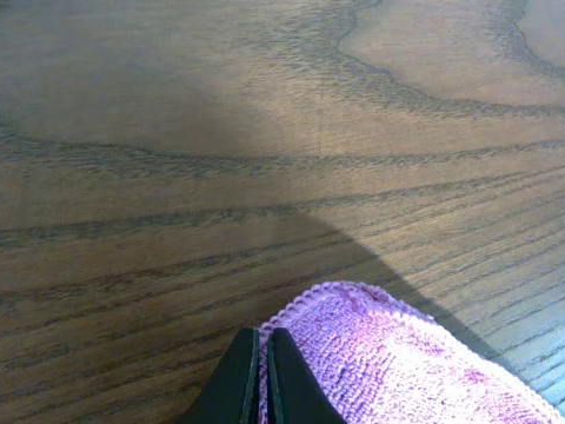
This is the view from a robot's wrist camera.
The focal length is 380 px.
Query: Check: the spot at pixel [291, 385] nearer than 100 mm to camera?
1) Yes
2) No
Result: 1)
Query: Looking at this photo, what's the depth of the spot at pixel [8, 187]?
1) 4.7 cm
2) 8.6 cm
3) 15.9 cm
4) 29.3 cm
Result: 2)
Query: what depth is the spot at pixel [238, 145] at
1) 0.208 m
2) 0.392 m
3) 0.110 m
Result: 3)
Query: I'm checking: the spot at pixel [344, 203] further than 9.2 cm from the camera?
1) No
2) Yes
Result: 2)
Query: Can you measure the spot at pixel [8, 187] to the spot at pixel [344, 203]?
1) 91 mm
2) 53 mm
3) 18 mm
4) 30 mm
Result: 1)
